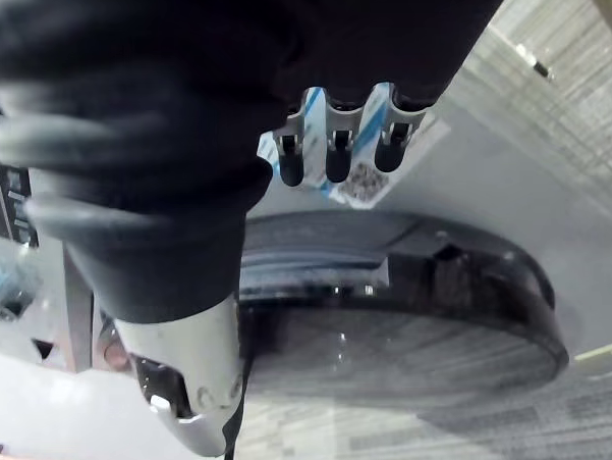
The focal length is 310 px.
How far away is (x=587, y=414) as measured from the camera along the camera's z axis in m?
0.451

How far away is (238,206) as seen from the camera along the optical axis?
0.211 ft

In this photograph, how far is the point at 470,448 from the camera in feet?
1.892

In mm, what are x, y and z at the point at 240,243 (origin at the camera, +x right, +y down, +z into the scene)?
(-17, 3, 80)

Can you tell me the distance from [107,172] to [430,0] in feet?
0.191

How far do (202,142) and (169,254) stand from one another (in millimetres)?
26

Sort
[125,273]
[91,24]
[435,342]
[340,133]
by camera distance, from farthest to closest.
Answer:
[435,342] > [340,133] > [125,273] > [91,24]

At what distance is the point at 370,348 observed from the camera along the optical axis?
10.98 inches

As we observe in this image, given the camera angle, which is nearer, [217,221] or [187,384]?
[217,221]

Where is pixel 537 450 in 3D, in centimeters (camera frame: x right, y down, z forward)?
(37.3, 35.5, 48.9)

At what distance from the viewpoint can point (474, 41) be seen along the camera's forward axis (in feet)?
0.204

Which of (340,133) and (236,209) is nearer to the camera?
(236,209)

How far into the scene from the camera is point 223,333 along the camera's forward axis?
103 mm

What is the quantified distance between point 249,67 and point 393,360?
32.3cm

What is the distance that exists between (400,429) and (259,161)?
2.785 ft

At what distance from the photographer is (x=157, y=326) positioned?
84 mm

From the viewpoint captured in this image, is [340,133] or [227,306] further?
[340,133]

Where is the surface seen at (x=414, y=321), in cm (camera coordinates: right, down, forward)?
(8.4, 7.1, 23.8)

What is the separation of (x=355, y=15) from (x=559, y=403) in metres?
0.663

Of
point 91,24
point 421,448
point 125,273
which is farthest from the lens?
point 421,448

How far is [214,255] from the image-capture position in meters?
0.070

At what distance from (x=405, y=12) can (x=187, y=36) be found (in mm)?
35

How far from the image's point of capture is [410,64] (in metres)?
0.065
